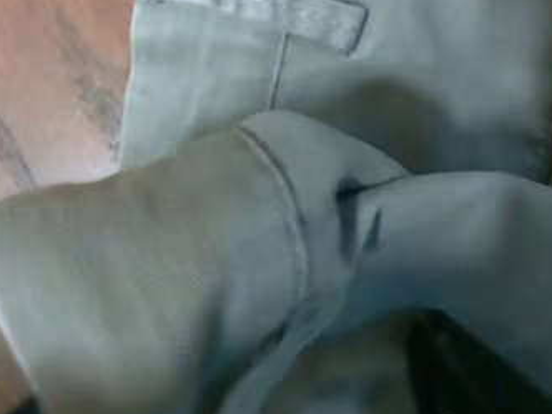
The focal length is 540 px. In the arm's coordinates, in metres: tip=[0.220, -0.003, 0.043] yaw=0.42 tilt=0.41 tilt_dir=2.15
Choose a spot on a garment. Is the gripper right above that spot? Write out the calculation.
Garment: at (539, 67)
Spot straight below the gripper: (297, 257)
Offset right in the picture ≈ 0.056 m
Offset up in the picture ≈ 0.052 m
Picture right, in the arm's axes = (cos(yaw), sin(yaw)) = (cos(0.42), sin(0.42)) = (0.913, 0.408)
Picture up, in the arm's axes = (-sin(yaw), cos(yaw)) = (-0.408, 0.913)
Move = offset right × picture right + offset up × picture up = 0.056 × (0.913, 0.408) + 0.052 × (-0.408, 0.913) = (0.030, 0.070) m
Goal = tip + move = (0.220, -0.003) + (0.030, 0.070) = (0.250, 0.067) m
Distance to move = √(0.030² + 0.070²) = 0.076 m
Lined up (within 0.02 m)? 0.076 ≥ 0.02, so no
